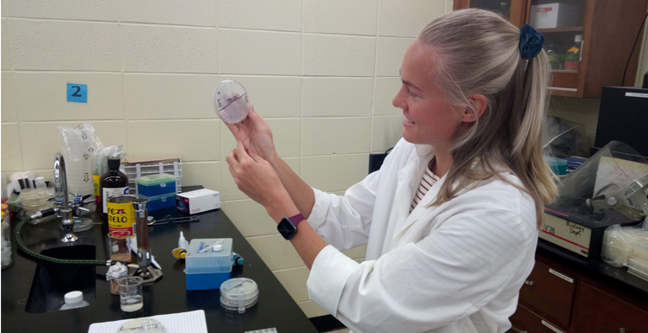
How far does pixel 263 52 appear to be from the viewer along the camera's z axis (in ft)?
7.66

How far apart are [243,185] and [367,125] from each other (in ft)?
4.95

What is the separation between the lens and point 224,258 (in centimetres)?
128

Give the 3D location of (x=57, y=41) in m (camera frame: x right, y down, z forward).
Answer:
(-1.21, -0.56, 1.98)

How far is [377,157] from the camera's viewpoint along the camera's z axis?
2691 millimetres

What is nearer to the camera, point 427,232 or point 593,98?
point 427,232

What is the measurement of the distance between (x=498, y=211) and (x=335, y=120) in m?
1.68

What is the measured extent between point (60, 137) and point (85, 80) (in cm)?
29

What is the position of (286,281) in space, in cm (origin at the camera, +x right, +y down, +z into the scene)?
(-23, 71, 268)

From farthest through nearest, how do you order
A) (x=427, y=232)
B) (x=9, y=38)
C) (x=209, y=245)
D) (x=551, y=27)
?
1. (x=551, y=27)
2. (x=9, y=38)
3. (x=209, y=245)
4. (x=427, y=232)

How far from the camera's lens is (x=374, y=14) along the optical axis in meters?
2.53

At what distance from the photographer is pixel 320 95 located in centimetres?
250

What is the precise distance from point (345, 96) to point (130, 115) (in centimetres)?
116

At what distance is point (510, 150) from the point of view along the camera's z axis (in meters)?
1.10

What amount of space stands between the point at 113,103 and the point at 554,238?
212 centimetres

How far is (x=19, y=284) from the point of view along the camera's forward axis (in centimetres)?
127

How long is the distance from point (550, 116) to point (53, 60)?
2.66 metres

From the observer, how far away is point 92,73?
81.0 inches

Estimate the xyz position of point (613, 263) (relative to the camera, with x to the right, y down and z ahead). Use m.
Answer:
(1.11, 0.37, 1.68)

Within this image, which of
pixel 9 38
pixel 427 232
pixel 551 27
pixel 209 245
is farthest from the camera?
pixel 551 27

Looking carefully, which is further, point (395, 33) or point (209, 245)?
point (395, 33)

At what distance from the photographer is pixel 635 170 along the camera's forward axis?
70.8 inches

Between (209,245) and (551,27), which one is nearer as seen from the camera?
(209,245)
